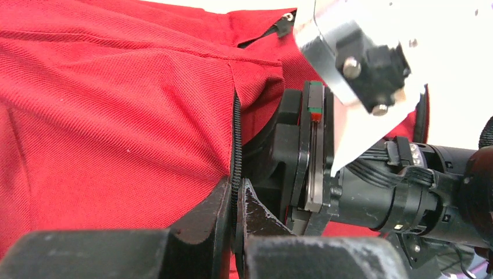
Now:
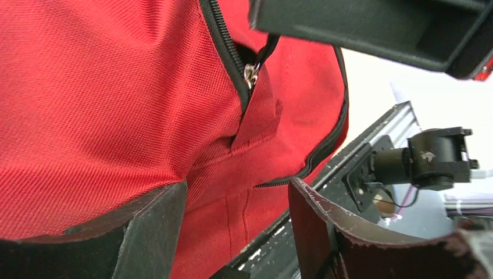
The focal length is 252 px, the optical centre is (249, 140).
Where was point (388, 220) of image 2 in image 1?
[452, 276]
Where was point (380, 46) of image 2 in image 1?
moved
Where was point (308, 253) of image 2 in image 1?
on the gripper
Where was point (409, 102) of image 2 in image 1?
out of view
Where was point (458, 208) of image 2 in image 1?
out of view
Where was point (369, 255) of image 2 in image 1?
on the gripper
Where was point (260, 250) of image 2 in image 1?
out of view
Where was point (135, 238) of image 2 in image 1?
on the gripper
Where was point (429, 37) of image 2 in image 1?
moved
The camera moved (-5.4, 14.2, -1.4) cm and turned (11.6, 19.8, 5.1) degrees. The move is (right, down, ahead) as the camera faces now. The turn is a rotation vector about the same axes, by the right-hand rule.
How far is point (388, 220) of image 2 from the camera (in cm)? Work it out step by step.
Same point in image 1: (452, 276)
Lens distortion: small
Without the rotation = (452, 276) rotated by (-11.6, -19.8, -5.1) degrees = (362, 300)
Disparity in y = 300 - 220 = 80 px
Pixels from centre = 300 - 140 = 160 px
Depth = (focal length · move down - pixels from centre · move ahead) / disparity = (252 · 14.2 - 160 · (-1.4)) / 80 = (3578.4 - (-224)) / 80 = 3802.4 / 80 = 47.5 cm
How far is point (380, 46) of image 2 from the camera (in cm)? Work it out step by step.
Same point in image 1: it moved, so can't triangulate
Depth ≈ 9.8 cm
